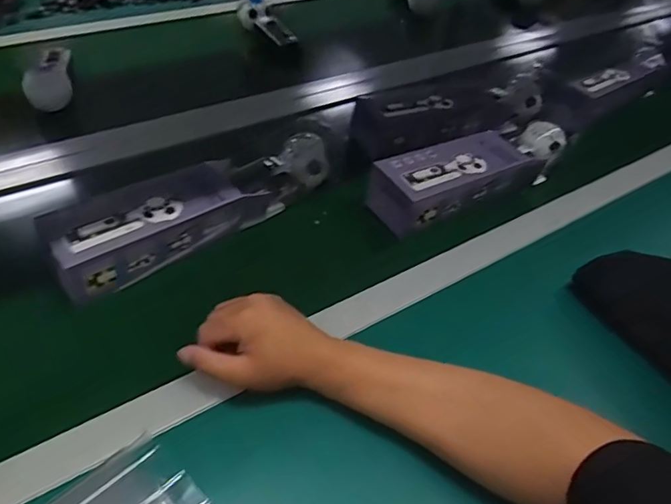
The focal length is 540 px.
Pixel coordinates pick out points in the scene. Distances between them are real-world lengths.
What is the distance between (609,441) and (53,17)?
1.099 meters

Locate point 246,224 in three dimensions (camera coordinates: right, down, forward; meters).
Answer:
(-0.100, -0.031, 0.598)

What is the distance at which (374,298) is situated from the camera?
0.921 m

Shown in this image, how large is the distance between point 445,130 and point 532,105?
162 millimetres

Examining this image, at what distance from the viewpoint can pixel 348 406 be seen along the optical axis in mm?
435

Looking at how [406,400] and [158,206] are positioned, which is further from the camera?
[158,206]

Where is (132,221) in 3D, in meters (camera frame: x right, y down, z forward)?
(-0.194, -0.029, 0.506)

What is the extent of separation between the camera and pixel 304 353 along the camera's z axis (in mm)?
432

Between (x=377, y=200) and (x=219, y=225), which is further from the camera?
(x=377, y=200)

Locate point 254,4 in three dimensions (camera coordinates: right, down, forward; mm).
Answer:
(-148, -449, 978)

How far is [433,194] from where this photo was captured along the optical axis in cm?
59.4

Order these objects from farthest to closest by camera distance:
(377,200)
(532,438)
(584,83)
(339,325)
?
(339,325), (584,83), (377,200), (532,438)

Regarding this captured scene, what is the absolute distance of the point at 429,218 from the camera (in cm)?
61.1

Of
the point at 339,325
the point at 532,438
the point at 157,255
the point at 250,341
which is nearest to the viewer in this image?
the point at 532,438

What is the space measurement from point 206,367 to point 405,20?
1.017m

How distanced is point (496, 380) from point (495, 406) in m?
0.029

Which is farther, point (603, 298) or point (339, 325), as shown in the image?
point (339, 325)

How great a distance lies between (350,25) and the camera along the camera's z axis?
1.338m

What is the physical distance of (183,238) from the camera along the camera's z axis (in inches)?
21.02

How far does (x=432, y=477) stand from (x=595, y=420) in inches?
4.95

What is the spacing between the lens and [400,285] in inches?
34.58

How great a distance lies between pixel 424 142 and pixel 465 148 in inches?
4.71

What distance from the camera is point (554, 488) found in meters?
0.373
